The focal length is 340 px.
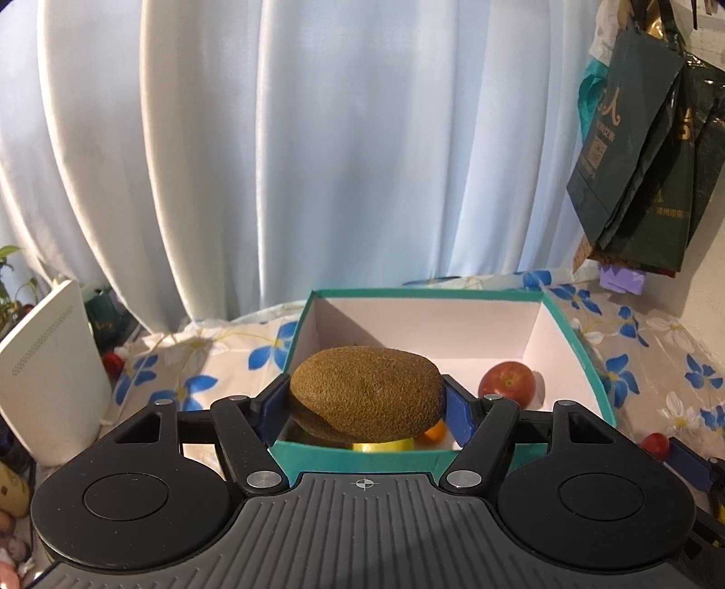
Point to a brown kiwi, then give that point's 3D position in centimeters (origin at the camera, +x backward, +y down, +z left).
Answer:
(366, 394), at (-11.6, 3.4, -0.1)

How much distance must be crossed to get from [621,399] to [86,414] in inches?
27.06

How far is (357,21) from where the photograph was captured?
0.338 meters

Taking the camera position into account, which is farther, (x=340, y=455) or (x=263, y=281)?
(x=263, y=281)

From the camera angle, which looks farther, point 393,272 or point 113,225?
point 393,272

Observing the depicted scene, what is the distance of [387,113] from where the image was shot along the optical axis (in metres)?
0.430

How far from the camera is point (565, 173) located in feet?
1.684

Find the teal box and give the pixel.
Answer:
[585,358]

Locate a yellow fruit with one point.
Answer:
(383, 445)

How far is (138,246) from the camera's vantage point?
1.410 feet

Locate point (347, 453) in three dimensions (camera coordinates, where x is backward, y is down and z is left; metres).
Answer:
(-0.214, 0.105, 0.010)

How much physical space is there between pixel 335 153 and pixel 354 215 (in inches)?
4.11

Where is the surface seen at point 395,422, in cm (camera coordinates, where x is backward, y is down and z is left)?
(-11.5, 4.4, -1.2)

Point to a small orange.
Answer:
(433,433)

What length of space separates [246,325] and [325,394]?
16.43 inches

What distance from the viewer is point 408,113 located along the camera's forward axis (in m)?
0.438

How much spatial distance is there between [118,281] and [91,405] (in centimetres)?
18.8

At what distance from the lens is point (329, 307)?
39.4 centimetres

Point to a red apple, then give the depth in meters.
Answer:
(508, 381), 0.330 meters

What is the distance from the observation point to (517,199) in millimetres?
536

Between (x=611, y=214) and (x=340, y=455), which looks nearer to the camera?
(x=340, y=455)

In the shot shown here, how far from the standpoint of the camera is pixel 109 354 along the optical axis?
40.7 cm
